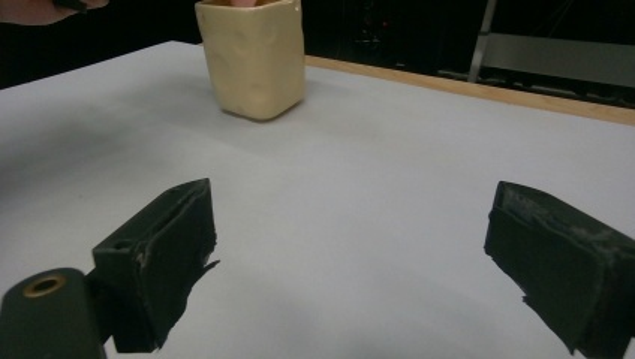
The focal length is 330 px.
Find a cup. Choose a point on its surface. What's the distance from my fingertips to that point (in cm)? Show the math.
Where the fingertips would meet: at (342, 204), depth ~ 11.2 cm
Cup: at (252, 36), depth ~ 28.6 cm
Ahead = object depth - fingertip depth = 28.6 - 11.2 = 17.4 cm
Right of the fingertips ~ -6.6 cm
Down from the fingertips ~ -13.5 cm
Distance = sqrt(ahead**2 + right**2 + down**2) = sqrt(17.4**2 + (-6.6)**2 + (-13.5)**2) = 23.0 cm
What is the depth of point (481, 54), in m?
1.477
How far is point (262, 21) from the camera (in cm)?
28.3
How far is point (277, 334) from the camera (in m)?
0.165
